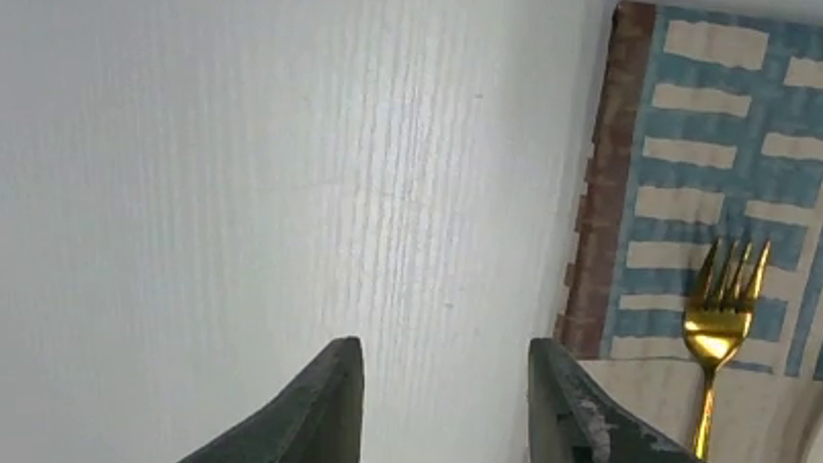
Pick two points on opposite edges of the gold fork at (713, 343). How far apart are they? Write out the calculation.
True size ≈ 2.0 cm
Opposite edges: (685, 334), (735, 351)
Size in pixels = √((735 - 685)² + (351 - 334)²) = 53 px
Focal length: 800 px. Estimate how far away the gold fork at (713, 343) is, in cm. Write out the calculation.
Depth = focal length · true size / size in pixels = 800 · 2.0 / 53 = 30.2 cm
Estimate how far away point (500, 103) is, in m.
0.28
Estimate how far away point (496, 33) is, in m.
0.27
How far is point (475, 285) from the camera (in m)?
0.31
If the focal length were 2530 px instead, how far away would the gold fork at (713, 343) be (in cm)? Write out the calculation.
Depth = focal length · true size / size in pixels = 2530 · 2.0 / 53 = 95.5 cm
